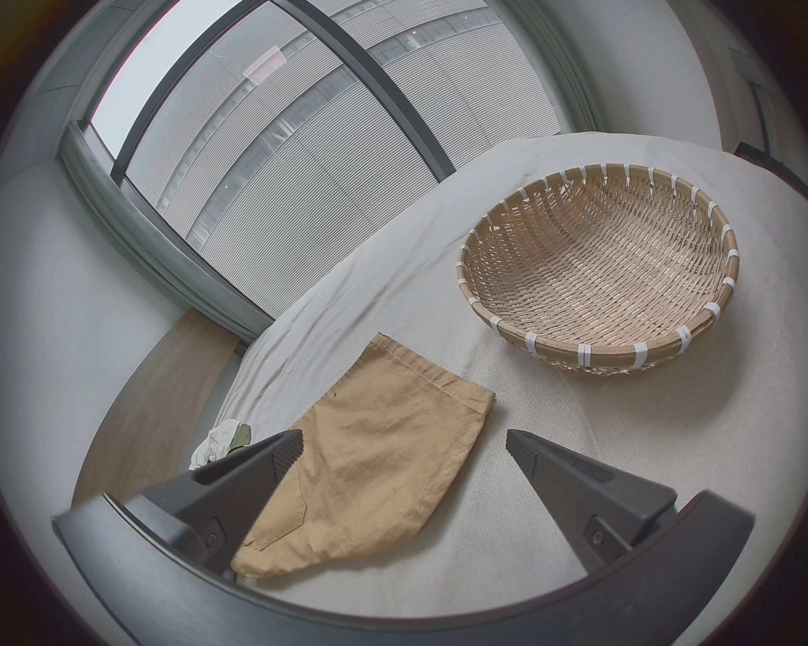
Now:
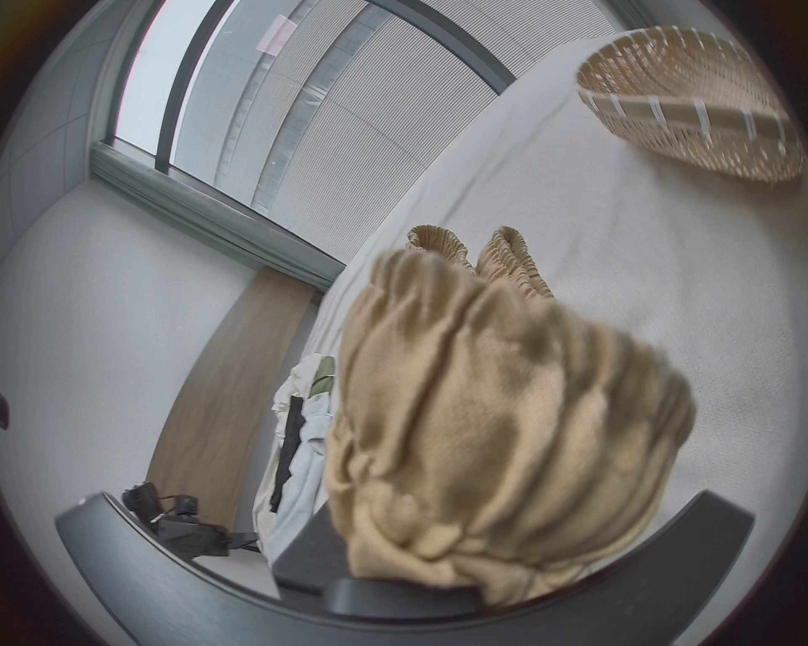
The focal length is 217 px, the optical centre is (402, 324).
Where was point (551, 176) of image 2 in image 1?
[436, 314]
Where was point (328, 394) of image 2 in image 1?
hidden
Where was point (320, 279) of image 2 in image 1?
[245, 331]
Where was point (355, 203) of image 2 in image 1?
[290, 263]
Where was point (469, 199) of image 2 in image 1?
[376, 308]
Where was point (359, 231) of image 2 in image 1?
[290, 289]
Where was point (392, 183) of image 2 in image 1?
[328, 250]
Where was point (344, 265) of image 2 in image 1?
[272, 320]
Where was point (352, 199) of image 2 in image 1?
[288, 258]
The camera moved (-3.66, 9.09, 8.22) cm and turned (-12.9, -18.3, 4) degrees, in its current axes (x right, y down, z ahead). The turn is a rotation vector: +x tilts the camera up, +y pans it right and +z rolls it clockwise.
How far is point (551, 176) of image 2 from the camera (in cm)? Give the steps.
Same point in image 1: (436, 314)
Lens distortion: too large to triangulate
Depth ≈ 20.5 cm
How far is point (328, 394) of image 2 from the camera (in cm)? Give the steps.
Same point in image 1: hidden, so can't triangulate
Depth ≈ 50.3 cm
